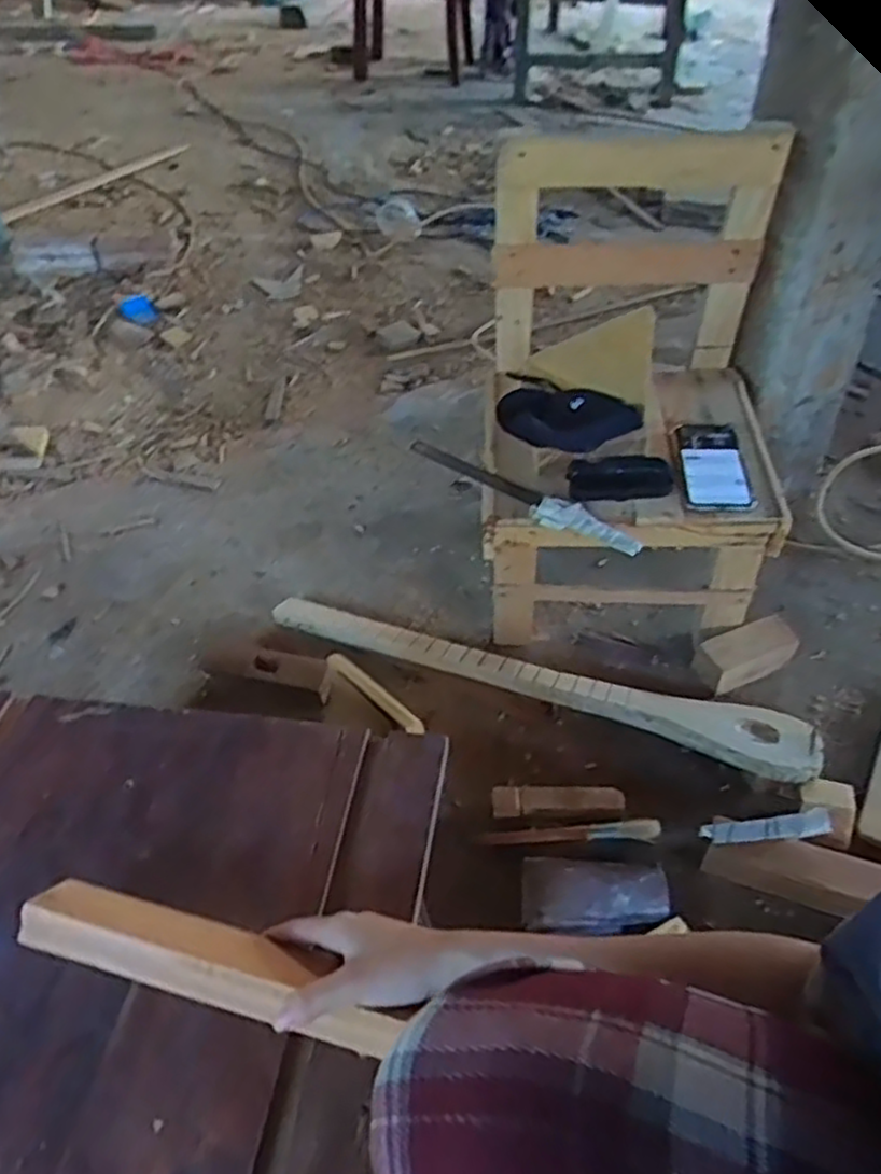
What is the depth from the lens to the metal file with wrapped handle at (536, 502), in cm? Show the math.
Edges: (413, 451), (638, 541)
Actual size across the view ~ 26.8 cm
Size in pixels = sqrt((638 - 413)**2 + (541 - 451)**2) = 242 px
Focal length ~ 800 px
Distance from the camera = focal length * actual size / size in pixels = 800 * 26.8 / 242 = 88.6 cm
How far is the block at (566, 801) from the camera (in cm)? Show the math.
Edges: (491, 802), (625, 798)
Actual size across the view ~ 14.1 cm
Size in pixels = sqrt((625 - 491)**2 + (802 - 798)**2) = 134 px
Distance from the camera = focal length * actual size / size in pixels = 800 * 14.1 / 134 = 84.2 cm
